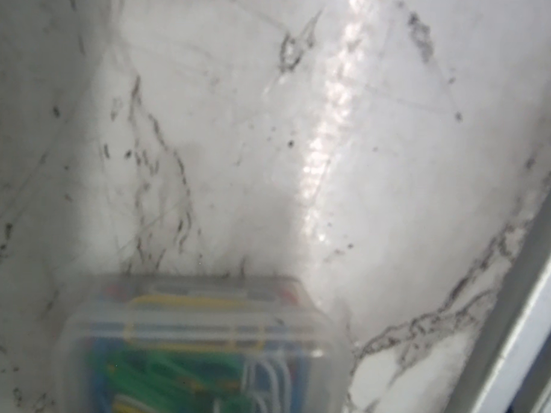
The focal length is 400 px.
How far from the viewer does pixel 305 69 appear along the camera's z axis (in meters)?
0.08

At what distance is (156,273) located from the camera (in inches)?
3.29

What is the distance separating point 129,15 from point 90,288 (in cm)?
5.2

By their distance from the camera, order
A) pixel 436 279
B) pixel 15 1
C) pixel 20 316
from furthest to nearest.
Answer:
pixel 436 279
pixel 20 316
pixel 15 1

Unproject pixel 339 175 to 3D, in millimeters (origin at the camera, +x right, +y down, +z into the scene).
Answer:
(12, -6, 85)

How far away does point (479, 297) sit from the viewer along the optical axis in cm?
10.5

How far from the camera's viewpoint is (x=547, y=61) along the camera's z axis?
8.7cm

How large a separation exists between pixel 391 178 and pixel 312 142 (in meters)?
0.02

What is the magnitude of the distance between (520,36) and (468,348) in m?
0.07

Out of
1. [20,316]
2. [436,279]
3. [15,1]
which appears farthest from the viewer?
[436,279]

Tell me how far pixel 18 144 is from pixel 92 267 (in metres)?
0.03

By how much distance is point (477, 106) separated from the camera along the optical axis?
0.09 metres

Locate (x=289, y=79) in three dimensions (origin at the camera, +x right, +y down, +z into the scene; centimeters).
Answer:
(0.2, -2.2, 7.6)

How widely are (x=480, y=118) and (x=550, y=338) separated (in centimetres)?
5.7

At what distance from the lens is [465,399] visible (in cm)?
11.6

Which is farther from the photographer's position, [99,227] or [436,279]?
[436,279]

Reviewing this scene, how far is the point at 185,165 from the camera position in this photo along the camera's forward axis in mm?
77

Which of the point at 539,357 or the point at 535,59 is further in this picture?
the point at 539,357

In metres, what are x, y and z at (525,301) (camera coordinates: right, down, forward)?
(0.054, 0.020, 0.106)

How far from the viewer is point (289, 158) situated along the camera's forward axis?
0.08 metres

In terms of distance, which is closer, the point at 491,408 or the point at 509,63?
the point at 509,63

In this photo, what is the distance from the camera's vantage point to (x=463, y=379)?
0.11m

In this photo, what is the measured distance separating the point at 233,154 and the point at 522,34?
0.06m
